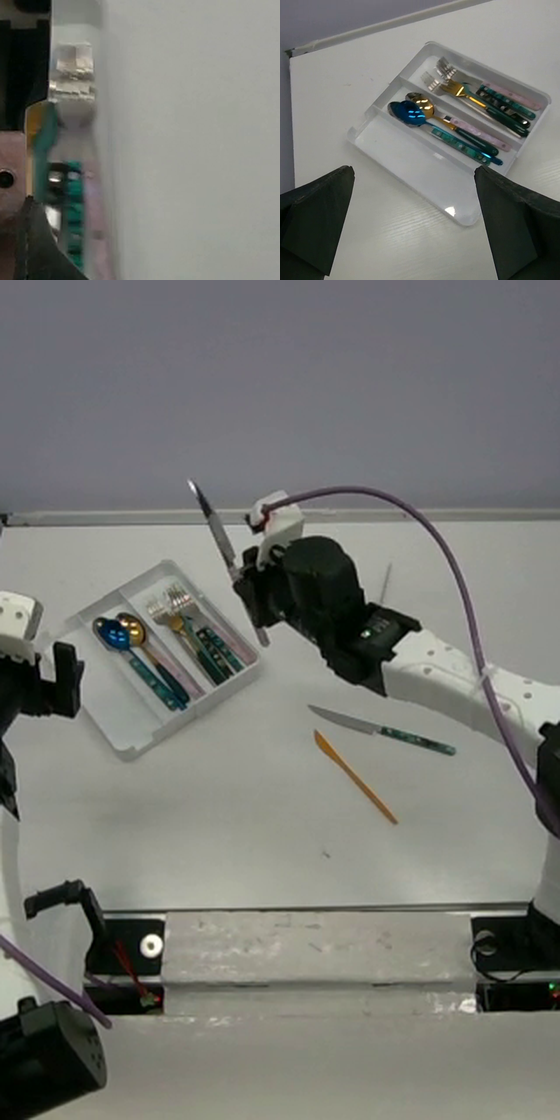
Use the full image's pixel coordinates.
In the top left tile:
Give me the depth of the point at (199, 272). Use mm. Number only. 381
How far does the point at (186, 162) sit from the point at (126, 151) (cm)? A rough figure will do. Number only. 5
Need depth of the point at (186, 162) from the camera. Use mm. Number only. 417
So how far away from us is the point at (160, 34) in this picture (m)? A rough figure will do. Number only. 0.47
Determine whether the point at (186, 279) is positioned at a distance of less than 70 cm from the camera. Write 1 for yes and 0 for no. 1
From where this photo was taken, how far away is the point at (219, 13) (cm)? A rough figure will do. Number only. 48
